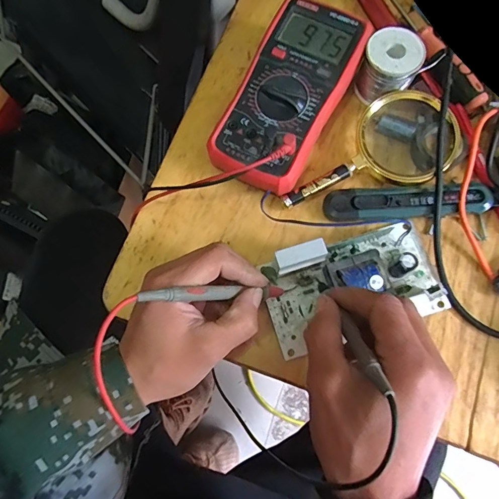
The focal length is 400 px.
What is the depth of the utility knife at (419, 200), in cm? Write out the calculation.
Edge pixels: (322, 207), (494, 200)
True size across the view ≈ 15.5 cm
Apparent size = √((494 − 322)² + (207 − 200)²) = 172 px
Distance = focal length × true size ÷ apparent size = 400 × 15.5 ÷ 172 = 36.0 cm
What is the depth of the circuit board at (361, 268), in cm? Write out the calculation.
Edge pixels: (269, 317), (431, 264)
True size across the view ≈ 14.2 cm
Apparent size = √((431 − 269)² + (317 − 264)²) = 170 px
Distance = focal length × true size ÷ apparent size = 400 × 14.2 ÷ 170 = 33.4 cm
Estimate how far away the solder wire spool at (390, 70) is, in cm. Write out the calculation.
Edge pixels: (415, 33), (365, 104)
True size across the view ≈ 8.3 cm
Apparent size = √((415 − 365)² + (104 − 33)²) = 87 px
Distance = focal length × true size ÷ apparent size = 400 × 8.3 ÷ 87 = 38.2 cm
